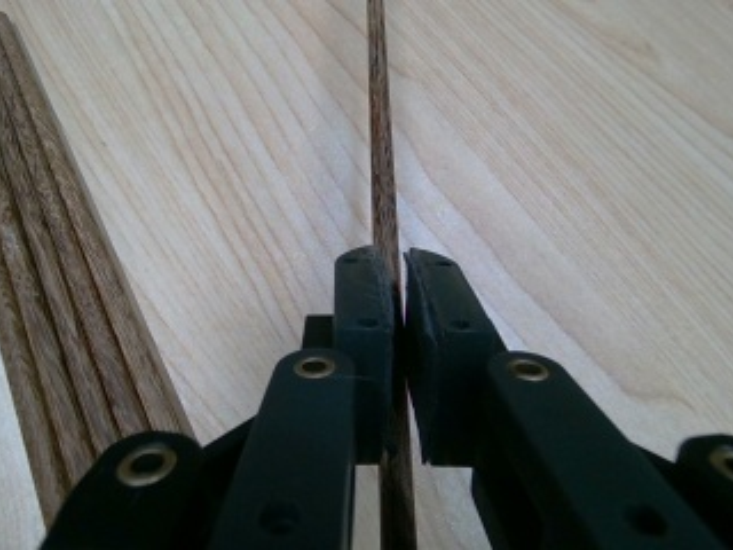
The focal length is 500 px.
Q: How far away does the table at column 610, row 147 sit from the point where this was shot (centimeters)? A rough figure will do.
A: 17 cm
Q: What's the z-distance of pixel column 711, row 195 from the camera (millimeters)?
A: 171 mm
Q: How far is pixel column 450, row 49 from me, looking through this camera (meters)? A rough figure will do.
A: 0.19 m
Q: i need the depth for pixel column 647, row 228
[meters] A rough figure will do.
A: 0.16 m
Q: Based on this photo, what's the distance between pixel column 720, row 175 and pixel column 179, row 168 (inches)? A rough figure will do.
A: 7 in
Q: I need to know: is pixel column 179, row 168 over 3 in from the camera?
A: Yep
